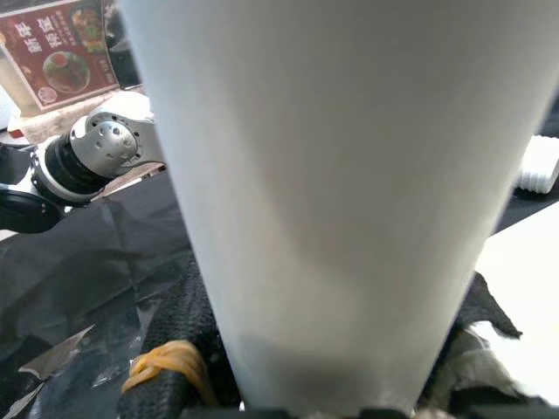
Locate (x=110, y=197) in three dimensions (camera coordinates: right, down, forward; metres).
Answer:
(-0.227, -0.010, 0.477)

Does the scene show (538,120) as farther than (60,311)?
No

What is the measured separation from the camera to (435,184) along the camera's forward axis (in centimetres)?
4.3

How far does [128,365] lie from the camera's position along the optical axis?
0.855ft

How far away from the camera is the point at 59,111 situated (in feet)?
2.480

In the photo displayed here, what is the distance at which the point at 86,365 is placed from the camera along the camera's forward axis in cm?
27.0

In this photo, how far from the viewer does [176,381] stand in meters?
0.061

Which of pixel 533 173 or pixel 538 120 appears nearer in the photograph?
pixel 538 120

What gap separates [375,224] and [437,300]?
0.022 meters

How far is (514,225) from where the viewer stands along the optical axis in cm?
29.3

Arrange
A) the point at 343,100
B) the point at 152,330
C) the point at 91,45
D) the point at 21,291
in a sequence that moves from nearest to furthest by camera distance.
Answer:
1. the point at 343,100
2. the point at 152,330
3. the point at 21,291
4. the point at 91,45

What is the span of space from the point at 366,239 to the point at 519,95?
2.4cm

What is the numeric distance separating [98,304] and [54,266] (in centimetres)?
10.4

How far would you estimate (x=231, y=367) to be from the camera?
0.068 m

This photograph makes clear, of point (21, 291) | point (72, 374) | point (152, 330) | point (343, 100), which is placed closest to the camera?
point (343, 100)

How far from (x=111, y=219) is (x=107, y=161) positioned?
0.558ft

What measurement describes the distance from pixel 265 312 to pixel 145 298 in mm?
287

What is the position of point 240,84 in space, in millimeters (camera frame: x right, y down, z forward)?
(-4, -13, 39)

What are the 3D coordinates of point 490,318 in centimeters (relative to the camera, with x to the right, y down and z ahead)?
(4.0, 2.1, 6.6)

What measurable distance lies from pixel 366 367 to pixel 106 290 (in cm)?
32.8

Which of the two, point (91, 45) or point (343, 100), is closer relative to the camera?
point (343, 100)

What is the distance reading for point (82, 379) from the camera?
10.28 inches

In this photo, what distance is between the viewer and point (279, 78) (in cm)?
3.8
